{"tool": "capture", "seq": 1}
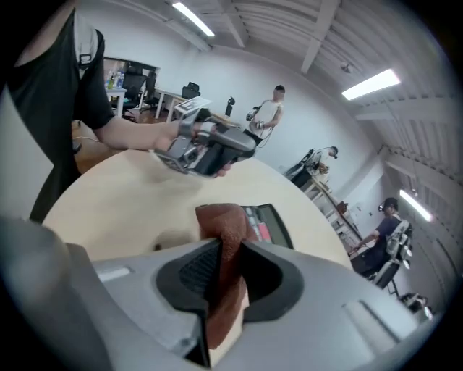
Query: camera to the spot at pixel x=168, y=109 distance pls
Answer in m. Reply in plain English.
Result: The camera is 3.08 m from the spot at pixel x=168, y=109.
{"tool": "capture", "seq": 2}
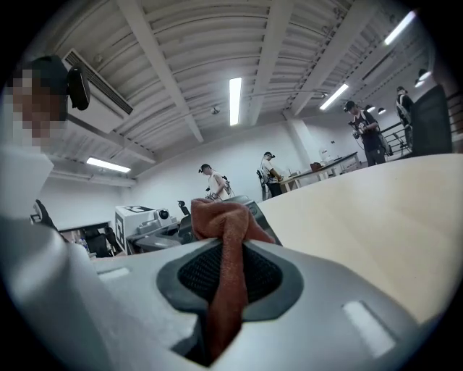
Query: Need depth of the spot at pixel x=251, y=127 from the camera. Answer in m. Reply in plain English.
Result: Close to 3.34 m.
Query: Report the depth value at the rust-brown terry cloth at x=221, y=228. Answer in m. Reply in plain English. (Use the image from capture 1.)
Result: It's about 0.10 m away.
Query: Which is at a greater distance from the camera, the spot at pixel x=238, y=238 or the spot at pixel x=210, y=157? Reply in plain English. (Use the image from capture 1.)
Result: The spot at pixel x=210, y=157.
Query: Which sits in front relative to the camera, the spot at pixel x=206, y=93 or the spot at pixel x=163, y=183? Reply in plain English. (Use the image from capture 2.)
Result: The spot at pixel x=206, y=93 is closer.
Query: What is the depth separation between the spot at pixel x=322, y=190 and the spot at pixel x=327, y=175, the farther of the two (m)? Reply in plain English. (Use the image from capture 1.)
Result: Looks like 0.72 m.
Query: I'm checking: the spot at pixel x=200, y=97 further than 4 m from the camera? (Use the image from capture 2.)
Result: No.
